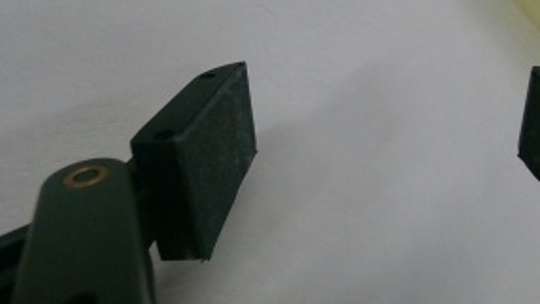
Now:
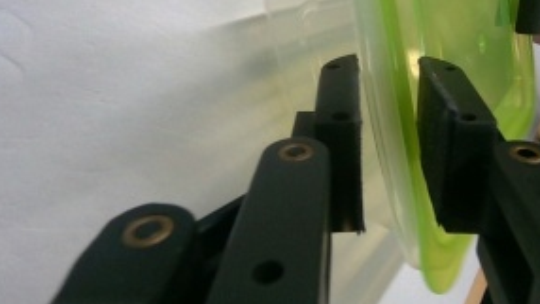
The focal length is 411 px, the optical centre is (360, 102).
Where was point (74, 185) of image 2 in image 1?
[310, 83]
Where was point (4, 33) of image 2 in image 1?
out of view
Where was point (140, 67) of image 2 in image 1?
[335, 12]
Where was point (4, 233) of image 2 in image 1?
[280, 105]
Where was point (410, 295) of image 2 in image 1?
out of view
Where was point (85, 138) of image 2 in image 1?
[311, 55]
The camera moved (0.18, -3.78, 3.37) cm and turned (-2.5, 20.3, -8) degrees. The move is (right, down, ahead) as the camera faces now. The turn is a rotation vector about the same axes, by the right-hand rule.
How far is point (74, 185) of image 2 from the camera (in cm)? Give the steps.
Match in image 1: (310, 83)
Lens distortion: small
Without the rotation = (310, 83) rotated by (2.5, -20.3, 8) degrees = (154, 43)
Parallax in y = 43 - 185 = -142 px
Pixels from centre = 43 - 102 = -59 px
Depth = (focal length * move down - pixels from centre * move ahead) / parallax = (411 * (-3.78) - (-59) * 3.37) / (-142) = (-1553.58 - (-198.83)) / (-142) = -1354.75 / (-142) = 9.5 cm
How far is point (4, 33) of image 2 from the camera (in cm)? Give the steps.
Match in image 1: out of view, so can't triangulate
Depth by eye: about 9.4 cm
